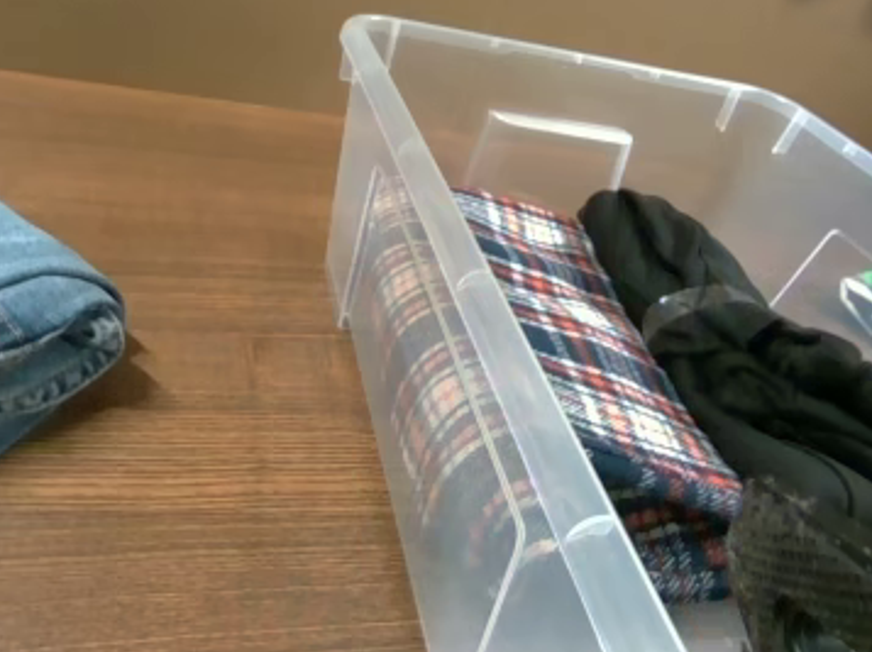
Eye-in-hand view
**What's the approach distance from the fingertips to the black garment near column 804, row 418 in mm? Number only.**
176

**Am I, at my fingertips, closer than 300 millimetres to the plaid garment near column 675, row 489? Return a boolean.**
true

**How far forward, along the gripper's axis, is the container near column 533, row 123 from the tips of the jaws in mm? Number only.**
356

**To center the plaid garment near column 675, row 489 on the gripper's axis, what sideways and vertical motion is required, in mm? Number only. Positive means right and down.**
(+115, +133)

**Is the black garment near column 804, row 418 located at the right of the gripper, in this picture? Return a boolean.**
true

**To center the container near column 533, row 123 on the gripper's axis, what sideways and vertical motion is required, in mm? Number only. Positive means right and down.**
(+99, +66)

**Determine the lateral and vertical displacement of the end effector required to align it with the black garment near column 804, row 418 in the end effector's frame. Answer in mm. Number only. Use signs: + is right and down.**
(+176, +128)

